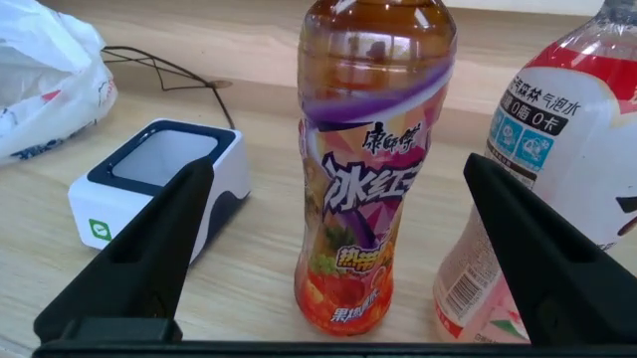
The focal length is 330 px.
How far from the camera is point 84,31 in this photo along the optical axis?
446 millimetres

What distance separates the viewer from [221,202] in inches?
10.55

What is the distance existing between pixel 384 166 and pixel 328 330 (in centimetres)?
12.5

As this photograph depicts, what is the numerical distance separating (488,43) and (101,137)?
1.729 ft

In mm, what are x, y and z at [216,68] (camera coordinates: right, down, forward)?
(-187, -212, 610)

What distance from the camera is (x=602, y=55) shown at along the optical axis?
0.360 ft

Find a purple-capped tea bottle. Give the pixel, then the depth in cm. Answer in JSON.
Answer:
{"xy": [373, 170], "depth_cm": 12.6}

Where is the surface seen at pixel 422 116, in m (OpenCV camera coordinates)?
(0.039, -0.023, 0.118)

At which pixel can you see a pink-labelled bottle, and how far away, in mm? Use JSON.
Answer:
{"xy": [542, 129], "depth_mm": 118}

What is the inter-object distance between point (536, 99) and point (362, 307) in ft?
0.452

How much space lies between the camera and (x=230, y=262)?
0.256 metres

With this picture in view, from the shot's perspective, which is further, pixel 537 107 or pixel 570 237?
pixel 537 107

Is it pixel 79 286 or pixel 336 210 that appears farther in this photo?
pixel 336 210

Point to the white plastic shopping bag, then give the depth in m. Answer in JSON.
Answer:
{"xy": [41, 81], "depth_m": 0.501}

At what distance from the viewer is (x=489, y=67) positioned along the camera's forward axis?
45.1 cm

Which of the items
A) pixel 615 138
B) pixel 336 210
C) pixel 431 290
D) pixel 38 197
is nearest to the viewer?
pixel 615 138

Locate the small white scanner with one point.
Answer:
(159, 184)

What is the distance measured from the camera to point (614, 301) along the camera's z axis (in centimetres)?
6.5

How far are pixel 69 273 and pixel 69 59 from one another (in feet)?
1.192

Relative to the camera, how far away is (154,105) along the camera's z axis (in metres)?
0.506

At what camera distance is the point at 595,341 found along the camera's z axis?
64mm
